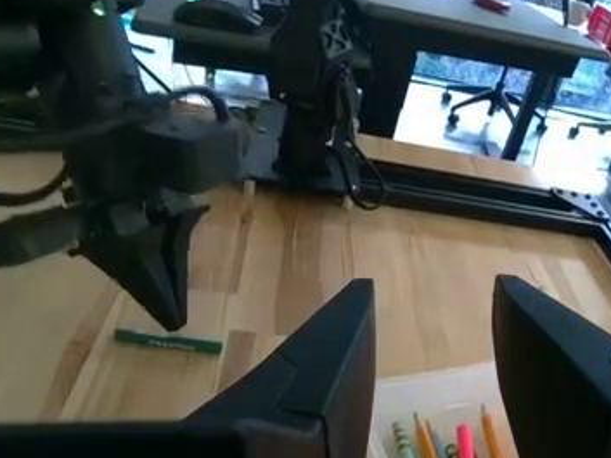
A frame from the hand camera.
What's the extra depth of the point at (x=608, y=31) beyond the point at (x=587, y=393), in cm? A rough figure will do.
=> 201
What's the extra depth of the point at (x=457, y=50) beyond the point at (x=168, y=348), in cm? A rough figure will do.
=> 50
What's the extra depth of the point at (x=589, y=173) beyond the point at (x=468, y=31), in cm? A rough figure will do.
=> 211
